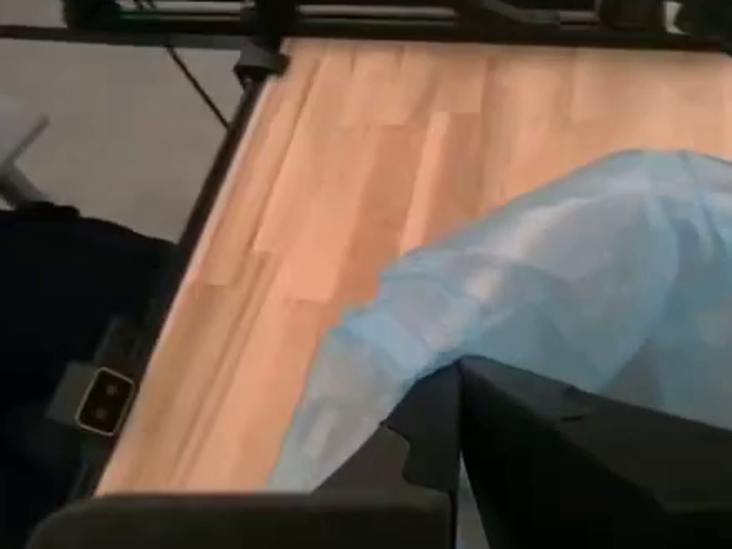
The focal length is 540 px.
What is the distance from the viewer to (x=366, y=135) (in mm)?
521

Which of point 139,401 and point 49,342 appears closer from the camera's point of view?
point 139,401

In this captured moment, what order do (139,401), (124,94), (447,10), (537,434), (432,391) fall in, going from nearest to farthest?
(537,434), (432,391), (139,401), (447,10), (124,94)

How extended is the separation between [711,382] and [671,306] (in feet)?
0.080

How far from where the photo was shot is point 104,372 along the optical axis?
1.322 ft

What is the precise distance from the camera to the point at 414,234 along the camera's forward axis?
0.460 meters

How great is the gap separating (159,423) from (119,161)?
142.7 centimetres

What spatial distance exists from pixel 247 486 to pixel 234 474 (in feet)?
0.045

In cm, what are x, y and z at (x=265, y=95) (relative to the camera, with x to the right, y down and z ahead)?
(-10.2, -18.5, 57.0)

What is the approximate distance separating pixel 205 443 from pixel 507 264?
0.348 m

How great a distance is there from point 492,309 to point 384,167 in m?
0.396

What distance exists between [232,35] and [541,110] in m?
0.363

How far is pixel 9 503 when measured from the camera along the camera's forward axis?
0.516 metres

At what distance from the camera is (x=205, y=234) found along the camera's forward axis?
50.0 centimetres

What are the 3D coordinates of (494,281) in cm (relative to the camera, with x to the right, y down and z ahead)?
(2.9, 0.2, 12.1)

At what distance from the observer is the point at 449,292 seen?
0.121 meters

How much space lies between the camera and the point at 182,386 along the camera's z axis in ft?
1.427

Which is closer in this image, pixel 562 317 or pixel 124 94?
pixel 562 317

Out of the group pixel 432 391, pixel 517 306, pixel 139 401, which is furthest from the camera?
pixel 139 401

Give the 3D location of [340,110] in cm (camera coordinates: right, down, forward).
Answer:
(-2.4, -16.2, 54.2)

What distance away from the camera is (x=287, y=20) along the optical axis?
0.602 meters

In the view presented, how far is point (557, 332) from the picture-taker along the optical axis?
4.92 inches

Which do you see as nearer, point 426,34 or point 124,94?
point 426,34
